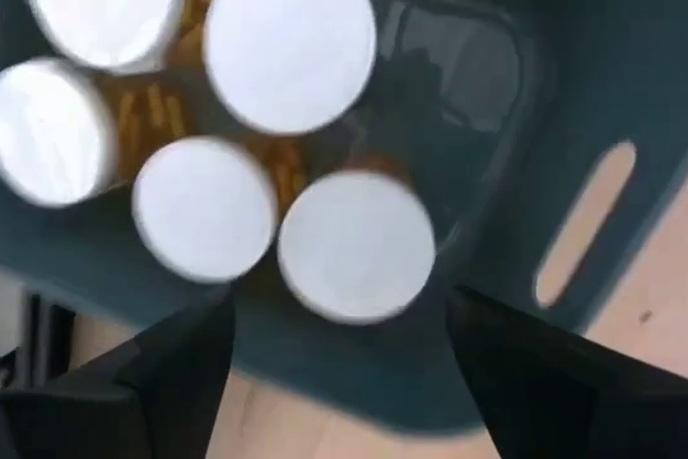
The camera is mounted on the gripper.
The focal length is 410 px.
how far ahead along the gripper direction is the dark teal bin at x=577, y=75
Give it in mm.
around 42 mm
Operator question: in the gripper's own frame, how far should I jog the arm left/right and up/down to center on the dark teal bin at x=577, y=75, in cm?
right: 7.6 cm, then up: 5.8 cm
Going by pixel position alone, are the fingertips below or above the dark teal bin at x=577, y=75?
below
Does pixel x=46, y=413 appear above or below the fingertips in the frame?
below
